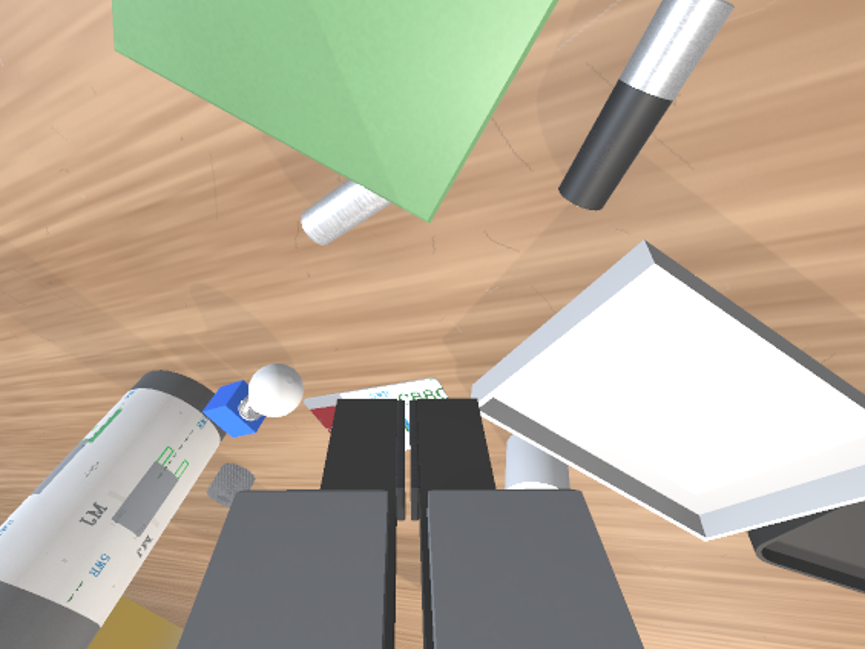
Question: Is the cylinder left or right of the gripper, and by how much?
Answer: Relative to the jaws, the side-to-side position of the cylinder is 6.0 cm right.

Question: does the bulb fall within 5 cm of gripper tips
Reply YES or NO.
Answer: NO.

Question: Left/right offset of the battery at (341, 212) with respect to the end effector?
Answer: The TCP must translate sideways to align with the battery at (341, 212), by 2.2 cm left.

